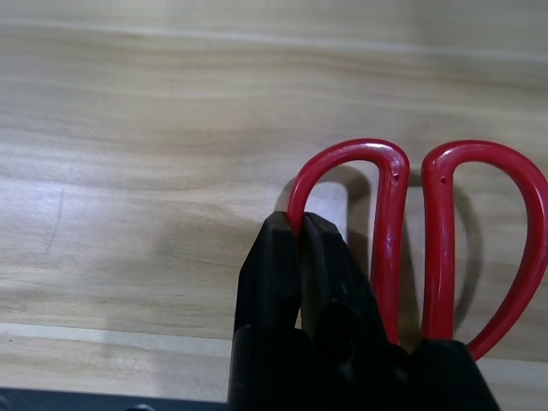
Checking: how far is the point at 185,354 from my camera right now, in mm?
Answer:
131 mm
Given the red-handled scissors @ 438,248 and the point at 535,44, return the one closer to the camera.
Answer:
the red-handled scissors @ 438,248
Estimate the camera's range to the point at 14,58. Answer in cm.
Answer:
15.2 cm
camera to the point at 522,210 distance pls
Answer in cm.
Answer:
13.1 cm
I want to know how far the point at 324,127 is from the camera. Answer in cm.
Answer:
14.0 cm
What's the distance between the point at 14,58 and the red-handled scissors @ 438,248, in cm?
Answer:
19.2 cm
